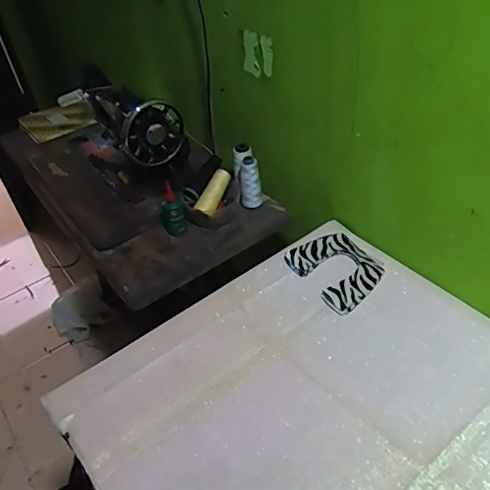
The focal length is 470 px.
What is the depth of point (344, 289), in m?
0.837
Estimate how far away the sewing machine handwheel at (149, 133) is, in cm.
96.8
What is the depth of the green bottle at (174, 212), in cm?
95.3
